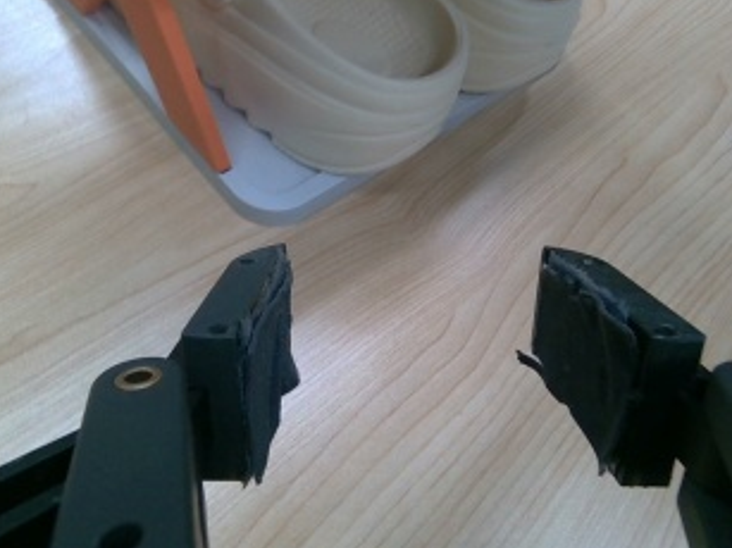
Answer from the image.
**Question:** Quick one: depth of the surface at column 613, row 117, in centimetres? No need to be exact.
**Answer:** 31 cm.

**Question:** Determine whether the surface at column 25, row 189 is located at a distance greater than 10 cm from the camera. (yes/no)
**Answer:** Yes

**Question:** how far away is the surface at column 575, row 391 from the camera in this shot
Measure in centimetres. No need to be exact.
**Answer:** About 9 cm from the camera.

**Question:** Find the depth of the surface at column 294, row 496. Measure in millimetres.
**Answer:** Close to 177 mm.

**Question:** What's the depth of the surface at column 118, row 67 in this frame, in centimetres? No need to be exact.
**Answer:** 24 cm, roughly.

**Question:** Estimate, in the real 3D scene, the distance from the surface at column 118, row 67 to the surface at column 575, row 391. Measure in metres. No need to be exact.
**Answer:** About 0.24 m, straight-line.

